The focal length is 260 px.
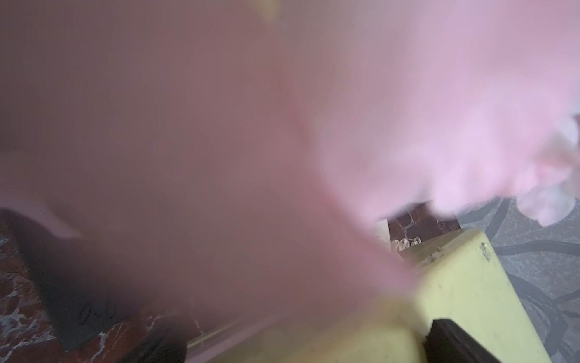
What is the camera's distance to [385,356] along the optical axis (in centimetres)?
8.0

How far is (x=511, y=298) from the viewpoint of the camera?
14.2 centimetres

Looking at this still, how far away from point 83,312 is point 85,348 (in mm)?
26

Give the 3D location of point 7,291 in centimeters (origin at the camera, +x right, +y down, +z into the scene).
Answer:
(-21.5, 7.9, 21.2)

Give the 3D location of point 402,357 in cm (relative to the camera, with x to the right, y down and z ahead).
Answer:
(3.7, 5.4, 8.3)

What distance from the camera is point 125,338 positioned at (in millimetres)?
232

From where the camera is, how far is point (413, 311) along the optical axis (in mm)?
92

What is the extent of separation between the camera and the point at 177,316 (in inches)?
10.13

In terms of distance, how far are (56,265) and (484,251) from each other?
321mm

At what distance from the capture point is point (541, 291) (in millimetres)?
571

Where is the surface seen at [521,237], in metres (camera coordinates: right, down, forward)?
(0.577, 0.130, 0.612)

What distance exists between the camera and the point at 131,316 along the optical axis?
241 mm

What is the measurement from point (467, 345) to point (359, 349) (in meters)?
0.03

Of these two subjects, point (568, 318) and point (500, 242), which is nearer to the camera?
point (568, 318)

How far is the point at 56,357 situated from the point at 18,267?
0.07m

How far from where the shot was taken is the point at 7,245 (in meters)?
0.22

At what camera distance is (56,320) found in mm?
215

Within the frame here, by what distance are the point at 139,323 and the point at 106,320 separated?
2.6cm

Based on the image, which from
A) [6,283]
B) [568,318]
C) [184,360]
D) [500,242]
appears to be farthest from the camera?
[500,242]

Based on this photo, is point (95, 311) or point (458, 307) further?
point (95, 311)

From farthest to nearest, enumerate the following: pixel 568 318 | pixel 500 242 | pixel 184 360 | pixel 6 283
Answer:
1. pixel 500 242
2. pixel 568 318
3. pixel 6 283
4. pixel 184 360

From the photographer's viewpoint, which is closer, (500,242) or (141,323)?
(141,323)
